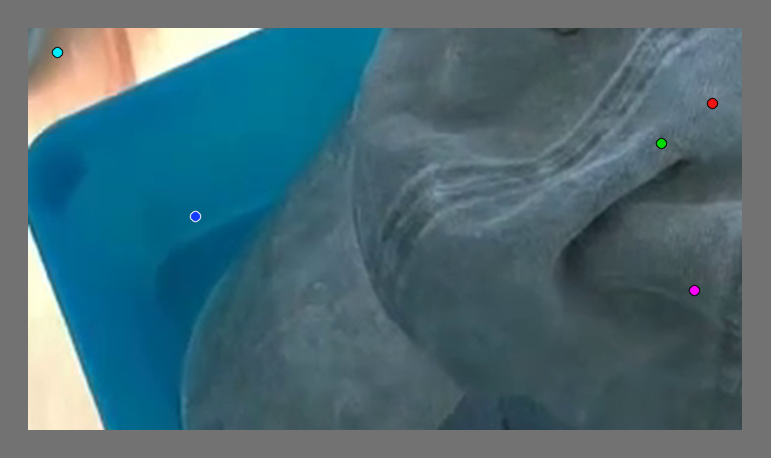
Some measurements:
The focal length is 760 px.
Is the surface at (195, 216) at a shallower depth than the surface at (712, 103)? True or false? False
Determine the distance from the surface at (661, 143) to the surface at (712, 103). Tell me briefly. Approximately 11mm.
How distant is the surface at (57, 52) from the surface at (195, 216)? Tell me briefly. I'd say 117mm.
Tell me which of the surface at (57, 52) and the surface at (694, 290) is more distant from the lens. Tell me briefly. Probably the surface at (57, 52).
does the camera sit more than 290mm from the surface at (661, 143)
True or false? False
